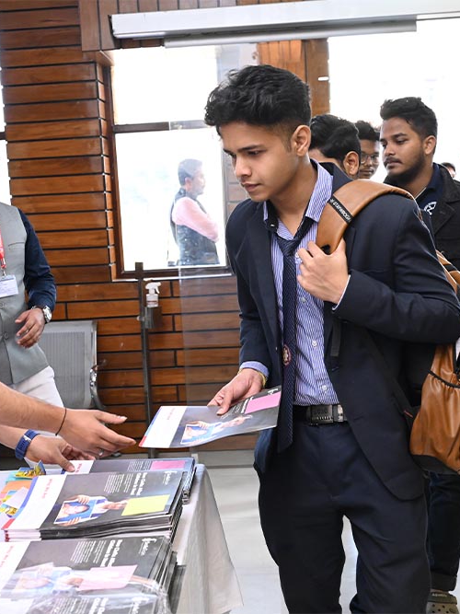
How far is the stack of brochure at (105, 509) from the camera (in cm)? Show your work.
Edges: (20, 508), (181, 500)
Physical size: about 33.6 cm
Apparent size = sqrt((181 - 20)^2 + (508 - 500)^2) = 161 px
Focal length: about 780 px
Depth = focal length * physical size / apparent size = 780 * 33.6 / 161 = 162.8 cm
